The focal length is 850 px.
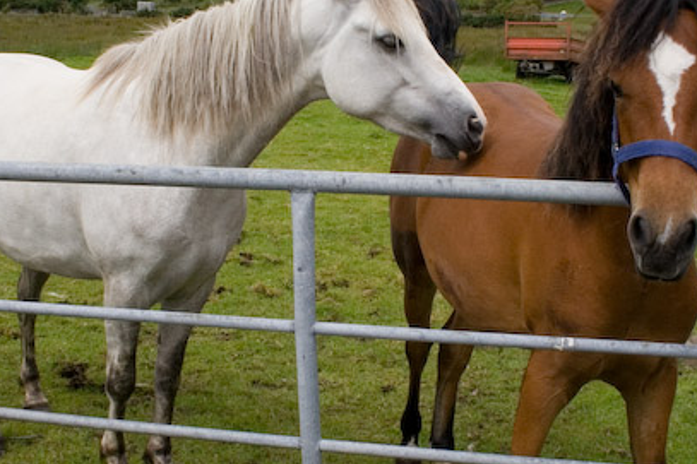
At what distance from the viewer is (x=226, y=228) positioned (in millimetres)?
3713

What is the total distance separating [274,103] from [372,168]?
7.35 metres

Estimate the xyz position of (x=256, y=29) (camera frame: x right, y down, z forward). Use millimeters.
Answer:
(-378, -829, 3485)

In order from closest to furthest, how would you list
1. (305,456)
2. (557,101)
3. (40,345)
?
(305,456) → (40,345) → (557,101)

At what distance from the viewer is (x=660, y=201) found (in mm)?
1893

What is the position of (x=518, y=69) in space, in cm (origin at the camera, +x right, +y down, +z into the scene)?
(429, -411, 2137)

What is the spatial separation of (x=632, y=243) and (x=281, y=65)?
193 centimetres

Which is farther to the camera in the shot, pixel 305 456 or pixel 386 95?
pixel 386 95

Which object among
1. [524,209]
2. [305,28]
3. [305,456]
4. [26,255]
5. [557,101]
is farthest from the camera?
[557,101]

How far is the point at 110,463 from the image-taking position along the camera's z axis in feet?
12.7

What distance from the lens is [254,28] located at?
11.4 ft

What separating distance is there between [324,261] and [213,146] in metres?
4.12

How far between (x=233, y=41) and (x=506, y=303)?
1.54 m

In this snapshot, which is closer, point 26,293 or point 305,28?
point 305,28

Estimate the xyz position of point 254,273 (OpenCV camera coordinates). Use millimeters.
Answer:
(-794, 347, 7178)

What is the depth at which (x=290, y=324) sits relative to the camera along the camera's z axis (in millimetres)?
2233

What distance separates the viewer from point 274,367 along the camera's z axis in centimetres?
540

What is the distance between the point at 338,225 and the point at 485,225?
5596 millimetres

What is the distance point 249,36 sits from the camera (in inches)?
137

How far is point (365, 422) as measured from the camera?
15.1 feet

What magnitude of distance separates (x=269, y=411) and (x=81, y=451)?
102cm

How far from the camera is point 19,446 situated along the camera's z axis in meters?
4.39

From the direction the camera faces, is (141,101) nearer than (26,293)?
Yes
